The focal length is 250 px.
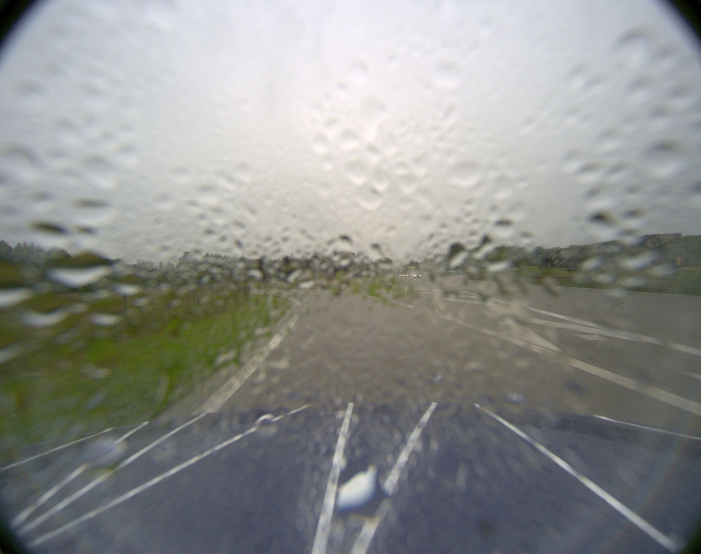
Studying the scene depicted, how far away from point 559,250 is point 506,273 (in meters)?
8.15

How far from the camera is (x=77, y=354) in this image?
5.77m

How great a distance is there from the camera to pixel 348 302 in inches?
633

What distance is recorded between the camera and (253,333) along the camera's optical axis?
7524 millimetres

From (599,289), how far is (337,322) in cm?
1781

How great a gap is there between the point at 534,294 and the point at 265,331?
1559 centimetres

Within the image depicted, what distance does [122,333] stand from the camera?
696cm

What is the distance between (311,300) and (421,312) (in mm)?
10619

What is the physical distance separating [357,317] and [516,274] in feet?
87.5

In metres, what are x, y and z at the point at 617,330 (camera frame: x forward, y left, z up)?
(6.07, -6.55, -1.24)

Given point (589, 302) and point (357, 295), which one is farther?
point (357, 295)

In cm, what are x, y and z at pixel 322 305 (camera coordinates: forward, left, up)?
(1501, 179, -155)

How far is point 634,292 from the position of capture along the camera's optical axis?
13456mm

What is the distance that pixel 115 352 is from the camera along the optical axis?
6.18 metres

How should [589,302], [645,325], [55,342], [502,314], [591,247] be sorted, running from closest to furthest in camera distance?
[55,342]
[645,325]
[502,314]
[589,302]
[591,247]

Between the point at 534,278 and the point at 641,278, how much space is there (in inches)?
422

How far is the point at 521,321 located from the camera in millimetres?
7627

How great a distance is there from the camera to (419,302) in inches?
531

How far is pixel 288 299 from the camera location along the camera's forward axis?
22186mm

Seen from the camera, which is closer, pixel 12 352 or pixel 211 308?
pixel 12 352

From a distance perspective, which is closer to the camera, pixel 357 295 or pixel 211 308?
pixel 211 308

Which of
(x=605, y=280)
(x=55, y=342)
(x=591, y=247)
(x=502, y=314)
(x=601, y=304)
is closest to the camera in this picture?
(x=55, y=342)

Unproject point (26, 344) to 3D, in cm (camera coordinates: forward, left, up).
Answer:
(508, 671, -133)
